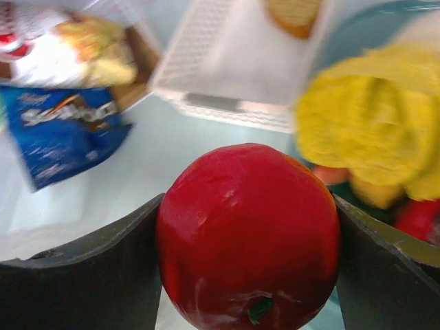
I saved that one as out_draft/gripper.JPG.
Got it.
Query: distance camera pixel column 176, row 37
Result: around 433 millimeters
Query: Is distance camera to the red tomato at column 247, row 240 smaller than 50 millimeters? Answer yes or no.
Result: no
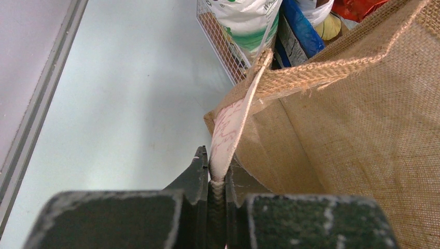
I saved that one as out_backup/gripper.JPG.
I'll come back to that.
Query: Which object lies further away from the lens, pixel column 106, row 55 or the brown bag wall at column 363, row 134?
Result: pixel column 106, row 55
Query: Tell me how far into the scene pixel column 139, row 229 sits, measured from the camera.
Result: around 31 millimeters
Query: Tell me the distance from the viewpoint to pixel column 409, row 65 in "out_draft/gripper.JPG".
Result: around 199 millimeters
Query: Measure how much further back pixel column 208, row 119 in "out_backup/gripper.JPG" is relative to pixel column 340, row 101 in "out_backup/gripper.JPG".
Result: around 106 millimeters
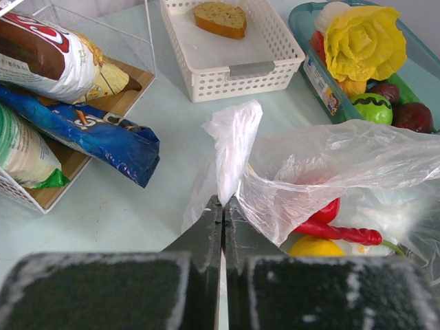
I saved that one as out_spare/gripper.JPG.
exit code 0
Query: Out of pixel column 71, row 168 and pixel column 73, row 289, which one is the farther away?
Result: pixel column 71, row 168
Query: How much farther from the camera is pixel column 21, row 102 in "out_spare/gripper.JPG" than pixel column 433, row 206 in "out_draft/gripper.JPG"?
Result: 103 millimeters
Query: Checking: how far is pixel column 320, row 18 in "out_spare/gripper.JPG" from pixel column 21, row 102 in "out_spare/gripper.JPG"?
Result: around 539 millimeters
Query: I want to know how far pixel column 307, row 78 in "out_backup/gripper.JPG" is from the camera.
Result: around 123 millimeters
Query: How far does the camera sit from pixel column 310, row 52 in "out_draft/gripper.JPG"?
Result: around 329 millimeters
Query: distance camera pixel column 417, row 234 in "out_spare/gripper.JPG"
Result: around 399 millimeters
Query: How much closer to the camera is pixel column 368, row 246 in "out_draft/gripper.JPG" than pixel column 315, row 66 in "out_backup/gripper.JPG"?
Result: 30 millimeters
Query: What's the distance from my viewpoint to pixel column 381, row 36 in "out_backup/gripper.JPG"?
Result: around 138 millimeters
